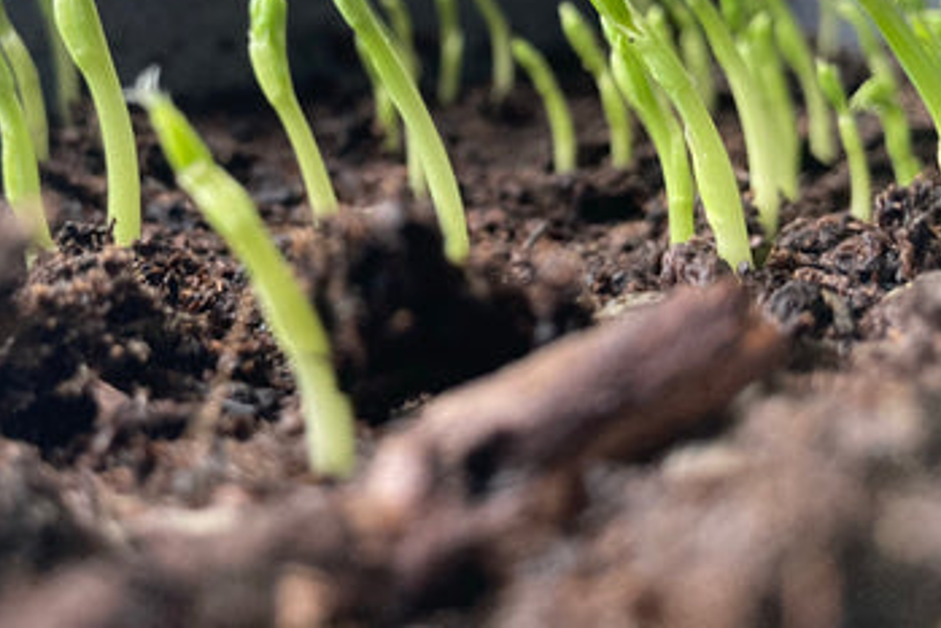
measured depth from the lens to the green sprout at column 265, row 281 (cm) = 11.7
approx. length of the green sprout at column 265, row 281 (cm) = 3.4
